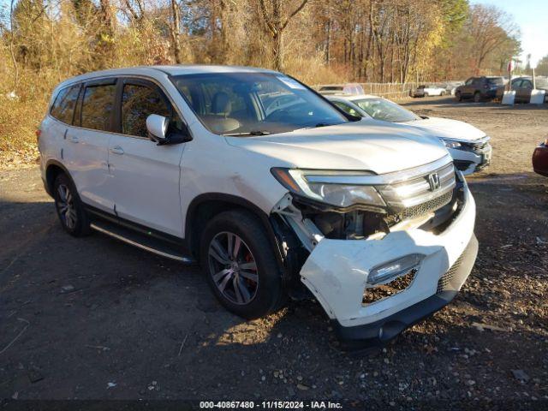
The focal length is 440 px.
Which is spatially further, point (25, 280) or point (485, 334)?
point (25, 280)

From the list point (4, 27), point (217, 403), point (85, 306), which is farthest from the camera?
point (4, 27)

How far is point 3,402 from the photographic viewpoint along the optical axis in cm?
257

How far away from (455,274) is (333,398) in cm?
119

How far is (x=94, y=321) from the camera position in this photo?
11.2ft

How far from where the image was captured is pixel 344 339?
2.55 metres

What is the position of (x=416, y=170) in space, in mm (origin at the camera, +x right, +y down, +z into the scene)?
(939, -228, 2926)

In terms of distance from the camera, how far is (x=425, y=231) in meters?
2.89

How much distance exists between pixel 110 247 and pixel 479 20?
262 ft

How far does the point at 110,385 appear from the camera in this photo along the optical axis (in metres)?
2.68

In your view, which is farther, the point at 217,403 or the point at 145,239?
the point at 145,239

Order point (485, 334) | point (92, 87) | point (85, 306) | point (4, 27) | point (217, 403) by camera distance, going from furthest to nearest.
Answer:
point (4, 27) → point (92, 87) → point (85, 306) → point (485, 334) → point (217, 403)

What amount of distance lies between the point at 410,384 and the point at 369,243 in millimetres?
856

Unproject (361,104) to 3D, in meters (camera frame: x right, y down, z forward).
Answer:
(1.67, -1.91, 8.44)

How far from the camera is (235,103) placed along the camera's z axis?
3.74 m

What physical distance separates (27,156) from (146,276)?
8.67 metres

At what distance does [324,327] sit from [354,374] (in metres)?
0.53

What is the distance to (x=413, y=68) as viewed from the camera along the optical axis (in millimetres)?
51594

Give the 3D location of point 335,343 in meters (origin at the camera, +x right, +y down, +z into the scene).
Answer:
(0.41, 0.93, 2.99)

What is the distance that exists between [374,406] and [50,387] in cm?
192

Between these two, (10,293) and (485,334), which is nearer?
(485,334)

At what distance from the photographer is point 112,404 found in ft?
8.25

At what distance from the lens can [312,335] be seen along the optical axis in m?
3.09
